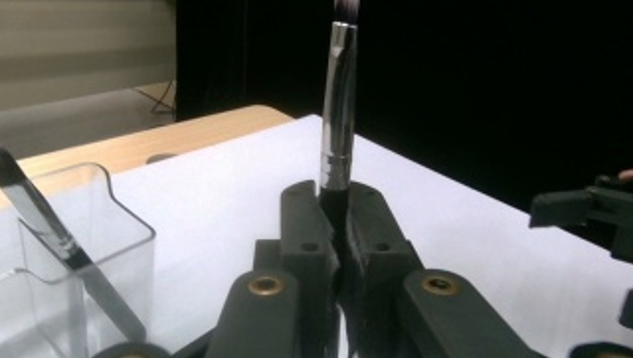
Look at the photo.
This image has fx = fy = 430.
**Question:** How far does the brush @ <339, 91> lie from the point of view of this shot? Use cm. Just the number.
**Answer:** 8.8

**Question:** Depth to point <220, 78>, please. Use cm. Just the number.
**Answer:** 144.8

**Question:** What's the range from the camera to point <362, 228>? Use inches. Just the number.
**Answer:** 3.4

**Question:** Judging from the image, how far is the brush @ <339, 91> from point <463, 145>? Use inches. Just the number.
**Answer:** 38.3

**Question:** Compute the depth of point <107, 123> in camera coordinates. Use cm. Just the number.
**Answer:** 177.6

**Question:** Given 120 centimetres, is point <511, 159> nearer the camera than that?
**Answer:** yes

